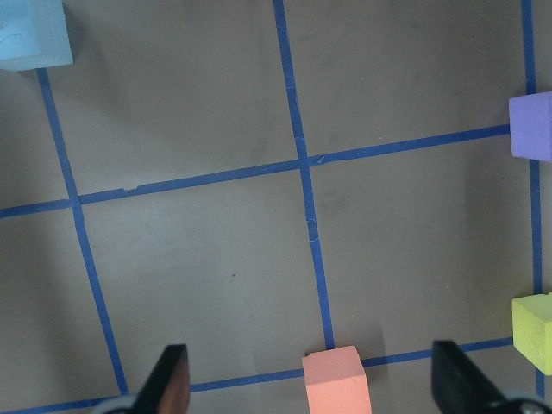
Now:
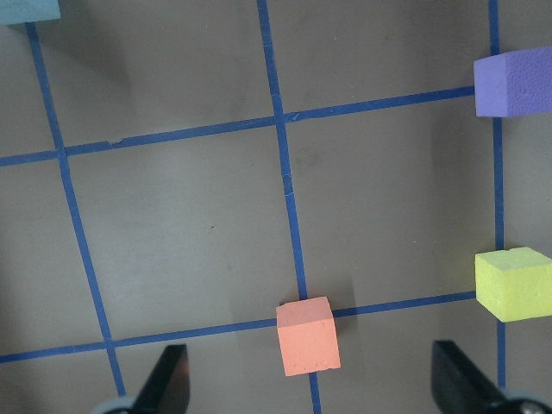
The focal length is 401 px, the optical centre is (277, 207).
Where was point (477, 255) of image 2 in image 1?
[514, 300]
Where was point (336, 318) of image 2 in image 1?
[366, 368]
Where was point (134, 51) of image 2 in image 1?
[151, 95]
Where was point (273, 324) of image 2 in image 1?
[299, 375]
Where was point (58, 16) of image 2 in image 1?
[70, 62]
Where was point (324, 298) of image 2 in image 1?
[352, 348]
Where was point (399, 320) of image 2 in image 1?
hidden
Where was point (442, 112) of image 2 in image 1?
[476, 152]
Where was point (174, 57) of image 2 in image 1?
[193, 101]
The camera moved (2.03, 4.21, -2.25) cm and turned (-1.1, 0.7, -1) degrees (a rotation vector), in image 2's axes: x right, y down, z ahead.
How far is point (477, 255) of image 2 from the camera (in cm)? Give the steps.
Match in image 1: (514, 300)
Lens distortion: small
Corrected for the turn = (514, 300) rotated by (1.1, -0.7, 1) degrees = (505, 295)
Disparity in y = 295 - 255 = 40 px
Pixels from centre = 295 - 207 = 88 px
Depth = (focal length * move down - pixels from centre * move ahead) / disparity = (401 * 4.21 - 88 * (-2.25)) / 40 = (1688.21 - (-198)) / 40 = 1886.21 / 40 = 47.2 cm
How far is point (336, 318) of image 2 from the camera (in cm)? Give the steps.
Match in image 1: (366, 368)
Lens distortion: small
Corrected for the turn = (366, 368) rotated by (1.1, -0.7, 1) degrees = (358, 360)
Disparity in y = 360 - 318 = 42 px
Pixels from centre = 360 - 207 = 153 px
Depth = (focal length * move down - pixels from centre * move ahead) / disparity = (401 * 4.21 - 153 * (-2.25)) / 42 = (1688.21 - (-344.25)) / 42 = 2032.46 / 42 = 48.4 cm
